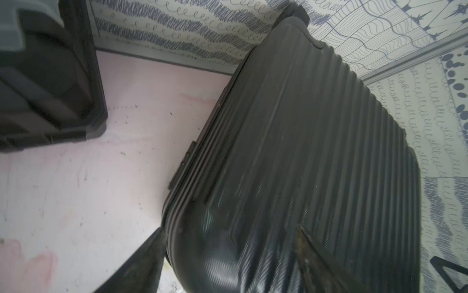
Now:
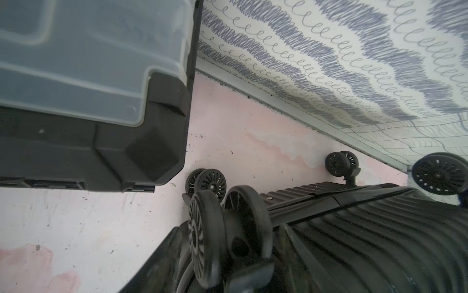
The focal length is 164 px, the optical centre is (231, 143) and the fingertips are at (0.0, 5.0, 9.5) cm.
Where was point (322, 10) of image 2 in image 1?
out of view
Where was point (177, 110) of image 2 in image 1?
[56, 40]
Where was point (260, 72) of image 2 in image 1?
[172, 37]
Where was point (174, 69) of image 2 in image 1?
[39, 7]
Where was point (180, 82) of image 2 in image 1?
[50, 18]
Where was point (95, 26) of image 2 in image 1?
out of view
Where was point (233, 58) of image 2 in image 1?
[142, 31]
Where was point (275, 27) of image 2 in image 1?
out of view
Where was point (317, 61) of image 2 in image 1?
[207, 9]
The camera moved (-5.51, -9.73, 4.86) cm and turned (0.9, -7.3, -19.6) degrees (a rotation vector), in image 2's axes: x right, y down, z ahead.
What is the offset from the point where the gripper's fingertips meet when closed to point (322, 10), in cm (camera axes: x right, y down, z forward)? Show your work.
In image 1: out of view, so can't triangulate
Depth by eye ≈ 17.4 cm
Right of the camera ≈ 9.7 cm
Down from the camera ≈ -13.2 cm
Offset = (right, down, depth) - fingertips = (9.7, -13.2, 17.4) - (0.0, 5.0, 9.5) = (9.7, -18.2, 7.9) cm
Between the fingers? no
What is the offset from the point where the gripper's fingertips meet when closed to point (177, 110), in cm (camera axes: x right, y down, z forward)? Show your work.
In image 1: (56, 40)
Lens distortion: small
With the camera's turn undone = (56, 40) rotated by (-0.9, 7.3, 19.6) degrees = (134, 10)
Shift in y = 10 - 110 = -100 px
Pixels from centre = 10 - 143 = -133 px
Depth = (focal length * move down - pixels from centre * move ahead) / shift = (164 * (-9.73) - (-133) * 4.86) / (-100) = (-1595.72 - (-646.38)) / (-100) = -949.34 / (-100) = 9.5 cm
Right of the camera = (x - centre x) * depth / focal length = (177 - 231) * 9.5 / 164 = -3.1 cm
Down from the camera = (y - centre y) * depth / focal length = (110 - 143) * 9.5 / 164 = -1.9 cm
Offset = (right, down, depth) - fingertips = (-3.1, -1.9, 9.5) - (0.0, 5.0, 9.5) = (-3.1, -6.9, 0.0) cm
Between the fingers? no
